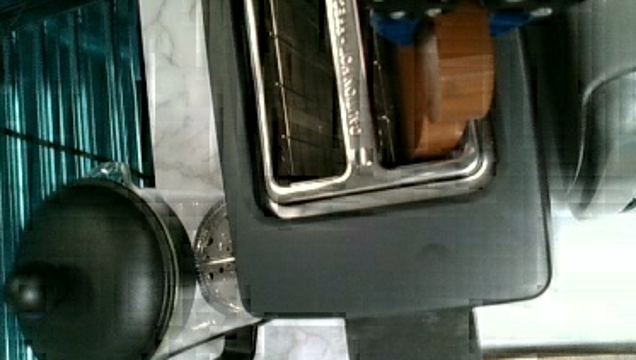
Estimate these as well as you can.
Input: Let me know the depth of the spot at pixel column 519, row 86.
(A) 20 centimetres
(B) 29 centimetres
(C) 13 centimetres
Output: A
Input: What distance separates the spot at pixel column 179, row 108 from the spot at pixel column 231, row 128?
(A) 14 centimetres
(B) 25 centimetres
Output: B
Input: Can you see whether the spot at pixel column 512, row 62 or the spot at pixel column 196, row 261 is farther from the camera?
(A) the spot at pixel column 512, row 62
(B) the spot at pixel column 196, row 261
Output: B
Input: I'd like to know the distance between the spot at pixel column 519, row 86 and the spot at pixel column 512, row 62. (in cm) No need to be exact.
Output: 1 centimetre
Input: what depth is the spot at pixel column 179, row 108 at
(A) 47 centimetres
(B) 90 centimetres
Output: A
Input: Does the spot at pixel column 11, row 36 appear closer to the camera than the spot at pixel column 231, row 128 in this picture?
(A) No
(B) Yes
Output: A
